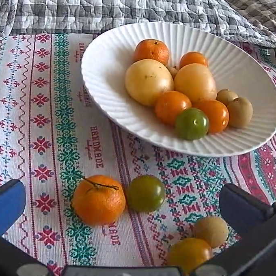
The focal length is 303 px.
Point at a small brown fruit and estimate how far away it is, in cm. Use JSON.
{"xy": [211, 232], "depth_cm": 20.2}
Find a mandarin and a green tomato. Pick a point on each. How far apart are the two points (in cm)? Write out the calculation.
Mandarin: at (99, 200), depth ≈ 20.4 cm
Green tomato: at (146, 193), depth ≈ 22.0 cm
Offset in the image plane ≈ 3.4 cm
Depth offset = 22.0 − 20.4 = 1.6 cm
Total distance = √(offset in the image plane² + depth offset²) = √(3.4² + 1.6²) = 3.8 cm
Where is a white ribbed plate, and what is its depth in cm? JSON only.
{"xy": [107, 80], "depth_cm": 29.7}
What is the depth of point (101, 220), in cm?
20.6
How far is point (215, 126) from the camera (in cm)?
26.0
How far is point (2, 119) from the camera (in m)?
0.269
